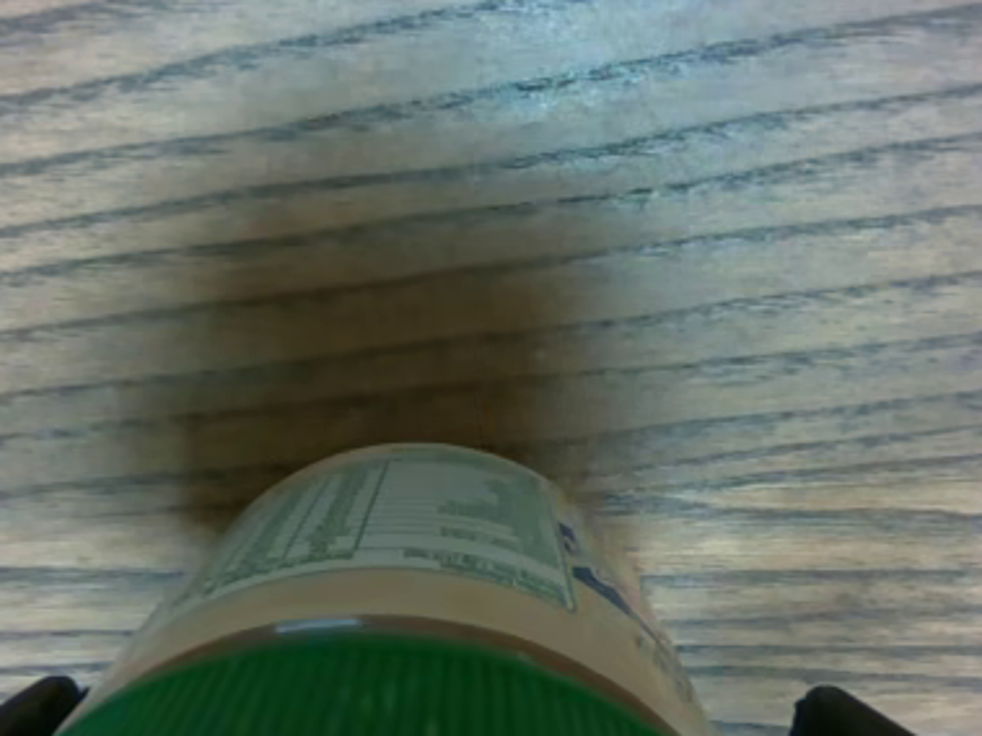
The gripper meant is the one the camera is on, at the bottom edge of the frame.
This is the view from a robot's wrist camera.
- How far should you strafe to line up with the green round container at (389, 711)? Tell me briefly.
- For the green round container: 0.5 cm left.
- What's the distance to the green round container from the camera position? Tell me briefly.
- Close to 5.8 cm.
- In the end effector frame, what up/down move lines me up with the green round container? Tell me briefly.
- Around 2.9 cm up, I think.
